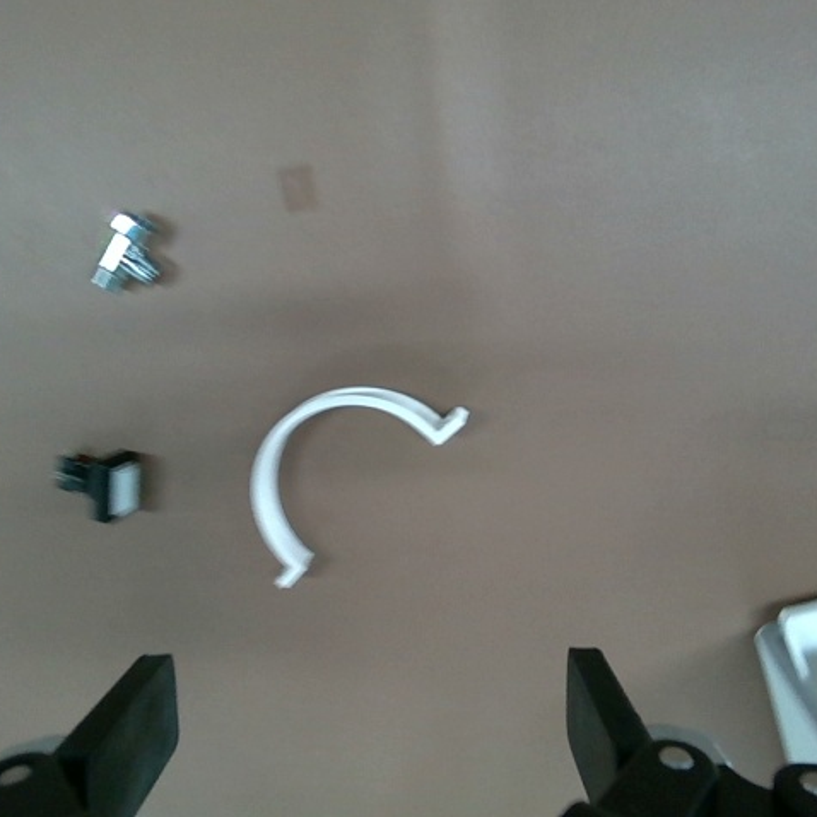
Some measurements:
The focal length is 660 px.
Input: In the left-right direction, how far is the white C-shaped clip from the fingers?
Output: right by 23 millimeters
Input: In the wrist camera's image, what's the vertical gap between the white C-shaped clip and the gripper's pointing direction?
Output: up by 26 millimeters
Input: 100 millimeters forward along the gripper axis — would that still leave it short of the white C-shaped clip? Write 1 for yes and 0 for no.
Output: 1
